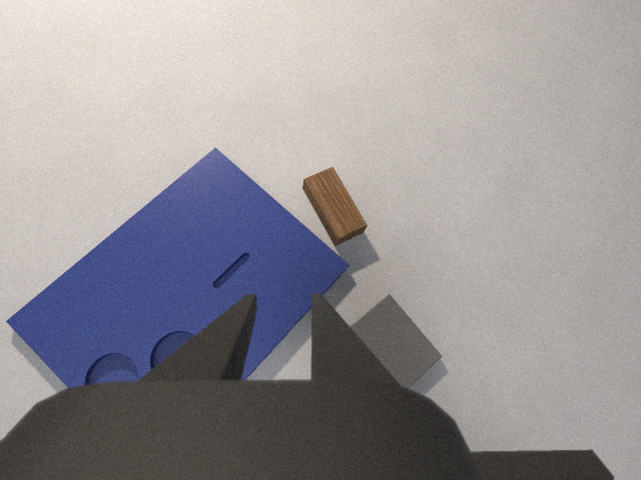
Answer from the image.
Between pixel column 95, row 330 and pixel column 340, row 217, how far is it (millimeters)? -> Around 194 mm
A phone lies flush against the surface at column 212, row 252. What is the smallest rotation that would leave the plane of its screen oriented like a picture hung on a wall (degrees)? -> Around 90 deg
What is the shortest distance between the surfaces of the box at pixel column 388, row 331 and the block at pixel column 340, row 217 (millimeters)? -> Around 54 mm
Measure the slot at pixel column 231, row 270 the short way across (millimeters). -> Around 6 mm
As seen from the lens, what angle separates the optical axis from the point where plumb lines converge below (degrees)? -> Around 20 deg
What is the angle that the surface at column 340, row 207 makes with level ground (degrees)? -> Around 0 deg
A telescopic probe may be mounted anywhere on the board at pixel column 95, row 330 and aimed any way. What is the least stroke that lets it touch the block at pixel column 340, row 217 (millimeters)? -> Around 7 mm
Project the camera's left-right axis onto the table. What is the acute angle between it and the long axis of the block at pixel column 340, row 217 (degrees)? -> Around 62 deg
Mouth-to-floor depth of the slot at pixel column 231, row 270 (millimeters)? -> Around 7 mm
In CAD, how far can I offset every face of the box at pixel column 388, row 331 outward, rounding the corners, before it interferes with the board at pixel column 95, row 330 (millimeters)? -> Around 31 mm
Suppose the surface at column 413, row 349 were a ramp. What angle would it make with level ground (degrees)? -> Around 0 deg
